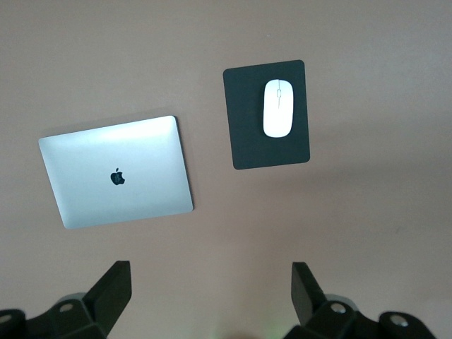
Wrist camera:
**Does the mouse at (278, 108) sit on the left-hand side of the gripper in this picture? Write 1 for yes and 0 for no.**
0

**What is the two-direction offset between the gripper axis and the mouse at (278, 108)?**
right: 10.9 cm; up: 15.5 cm

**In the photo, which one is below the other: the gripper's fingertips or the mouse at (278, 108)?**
the gripper's fingertips

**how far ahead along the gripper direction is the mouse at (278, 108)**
roughly 38.9 cm

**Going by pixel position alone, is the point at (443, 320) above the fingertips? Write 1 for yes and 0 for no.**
0

